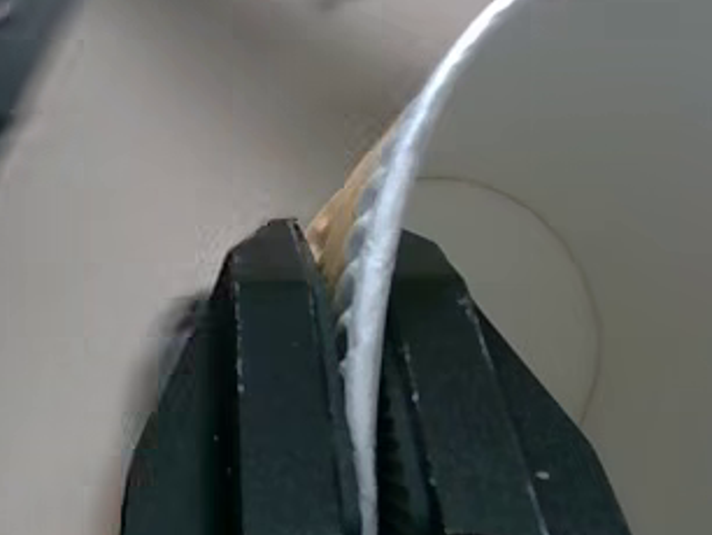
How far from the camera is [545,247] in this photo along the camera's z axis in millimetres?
148

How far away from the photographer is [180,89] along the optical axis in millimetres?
346

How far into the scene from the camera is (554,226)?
147mm

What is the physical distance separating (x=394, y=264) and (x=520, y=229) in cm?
7.5

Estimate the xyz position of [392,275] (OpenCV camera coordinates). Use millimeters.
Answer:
(3, 0, 73)

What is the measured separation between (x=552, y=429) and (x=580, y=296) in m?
0.086

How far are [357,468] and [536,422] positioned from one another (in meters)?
0.013

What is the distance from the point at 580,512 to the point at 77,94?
1.004ft

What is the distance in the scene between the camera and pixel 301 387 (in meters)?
0.066

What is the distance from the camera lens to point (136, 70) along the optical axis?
34.5cm

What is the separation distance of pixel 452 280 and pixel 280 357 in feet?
0.054

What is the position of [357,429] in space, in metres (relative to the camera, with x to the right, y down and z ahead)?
(0.000, 0.011, 0.068)

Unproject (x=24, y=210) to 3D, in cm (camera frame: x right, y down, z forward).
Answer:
(-11.6, -1.9, 31.1)

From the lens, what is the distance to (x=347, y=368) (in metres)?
0.069

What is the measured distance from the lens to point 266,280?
2.90 inches

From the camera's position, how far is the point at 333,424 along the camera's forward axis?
6.4 centimetres

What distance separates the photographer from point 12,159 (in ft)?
1.042
